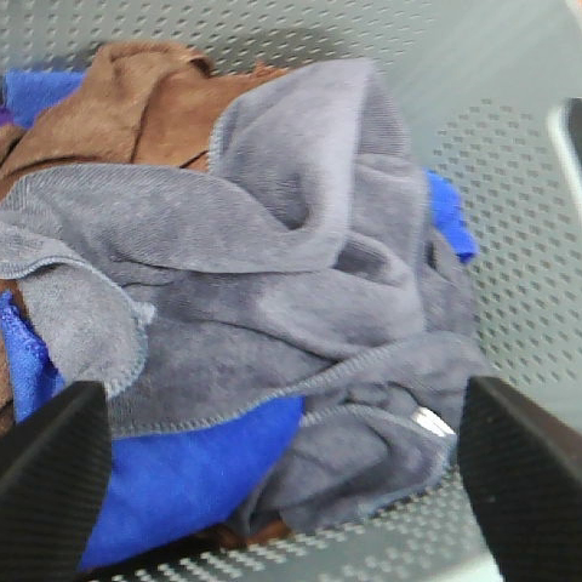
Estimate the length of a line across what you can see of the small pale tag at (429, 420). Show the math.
Actual span: about 2.1 cm
Endpoints: (416, 411), (448, 435)
Apparent span = sqrt((448 - 416)^2 + (435 - 411)^2) = 40 px
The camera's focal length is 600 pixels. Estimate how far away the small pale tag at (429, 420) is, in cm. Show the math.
Distance = focal length * actual span / apparent span = 600 * 2.1 / 40 = 31.5 cm
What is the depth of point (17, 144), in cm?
27.5
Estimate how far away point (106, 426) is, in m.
0.117
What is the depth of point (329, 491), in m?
0.293
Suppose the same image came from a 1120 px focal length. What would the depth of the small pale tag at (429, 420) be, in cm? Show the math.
Distance = focal length * actual span / apparent span = 1120 * 2.1 / 40 = 58.8 cm
